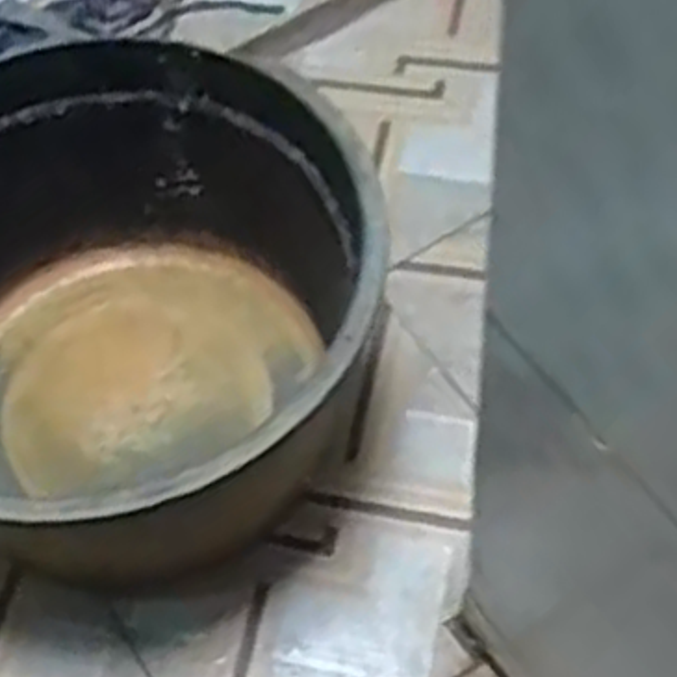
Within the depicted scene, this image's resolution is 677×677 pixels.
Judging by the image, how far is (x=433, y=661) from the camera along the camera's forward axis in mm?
1127

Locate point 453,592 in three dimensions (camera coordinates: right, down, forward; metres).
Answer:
(0.105, 0.233, 1.153)

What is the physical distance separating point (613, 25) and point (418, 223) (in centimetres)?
86.3

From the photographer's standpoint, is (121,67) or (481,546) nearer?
(481,546)

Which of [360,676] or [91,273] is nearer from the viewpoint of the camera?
[360,676]

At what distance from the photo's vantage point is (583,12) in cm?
50.8

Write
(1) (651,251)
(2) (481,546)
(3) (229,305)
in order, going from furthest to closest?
1. (3) (229,305)
2. (2) (481,546)
3. (1) (651,251)

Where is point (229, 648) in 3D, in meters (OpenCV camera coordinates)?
(-0.101, 0.286, 1.145)

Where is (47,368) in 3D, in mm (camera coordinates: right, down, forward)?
(-303, 30, 1289)

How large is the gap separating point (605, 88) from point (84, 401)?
860 millimetres

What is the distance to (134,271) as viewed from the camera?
132.4cm

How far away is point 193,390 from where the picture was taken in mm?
1304

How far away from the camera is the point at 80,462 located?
4.136ft

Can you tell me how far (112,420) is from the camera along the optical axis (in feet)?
4.158

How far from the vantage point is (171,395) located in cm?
130.6

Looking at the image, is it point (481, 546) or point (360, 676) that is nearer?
point (481, 546)

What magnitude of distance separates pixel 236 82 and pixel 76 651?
552mm

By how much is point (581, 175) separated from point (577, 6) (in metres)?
0.084

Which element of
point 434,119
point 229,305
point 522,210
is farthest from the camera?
point 434,119

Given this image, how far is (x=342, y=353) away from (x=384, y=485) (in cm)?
30.6

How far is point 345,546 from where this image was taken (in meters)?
1.184

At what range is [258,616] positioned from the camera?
1153 millimetres

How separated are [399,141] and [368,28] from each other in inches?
8.20
